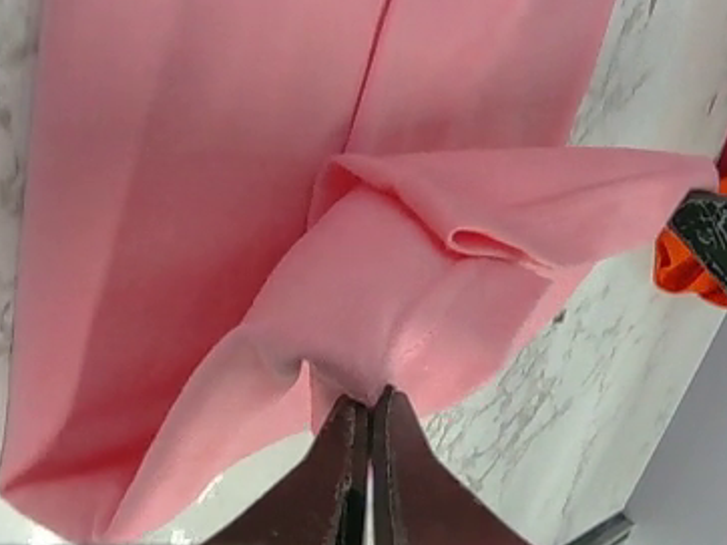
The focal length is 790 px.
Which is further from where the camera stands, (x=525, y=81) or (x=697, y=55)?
(x=697, y=55)

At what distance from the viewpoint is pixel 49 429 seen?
0.653ft

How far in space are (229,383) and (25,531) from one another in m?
0.085

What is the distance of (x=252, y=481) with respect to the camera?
0.913 ft

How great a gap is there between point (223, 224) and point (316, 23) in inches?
2.26

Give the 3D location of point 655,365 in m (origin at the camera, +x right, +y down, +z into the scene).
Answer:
(0.225, 0.071, 0.598)

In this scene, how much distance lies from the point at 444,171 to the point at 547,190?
1.33 inches

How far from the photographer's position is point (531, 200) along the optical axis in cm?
21.6

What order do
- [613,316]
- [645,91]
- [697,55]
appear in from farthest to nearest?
[613,316], [697,55], [645,91]

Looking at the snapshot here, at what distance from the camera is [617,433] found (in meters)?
0.608

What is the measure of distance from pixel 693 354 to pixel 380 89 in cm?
53.5

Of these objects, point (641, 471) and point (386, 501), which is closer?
point (386, 501)

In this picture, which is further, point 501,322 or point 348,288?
point 501,322

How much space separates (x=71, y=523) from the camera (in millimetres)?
208

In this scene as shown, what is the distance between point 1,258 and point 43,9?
54 millimetres

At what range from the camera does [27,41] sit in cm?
15.8

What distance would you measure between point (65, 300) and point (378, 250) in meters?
0.075

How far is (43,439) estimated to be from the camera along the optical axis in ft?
0.654

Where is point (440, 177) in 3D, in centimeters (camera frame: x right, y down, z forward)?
(2.0, -2.4, 20.4)

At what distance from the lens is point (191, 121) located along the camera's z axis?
0.191m

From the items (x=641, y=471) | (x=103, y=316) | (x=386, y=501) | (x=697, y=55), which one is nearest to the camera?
(x=386, y=501)

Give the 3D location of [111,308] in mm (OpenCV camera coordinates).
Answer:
(-62, 9, 196)

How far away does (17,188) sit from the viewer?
0.170 metres
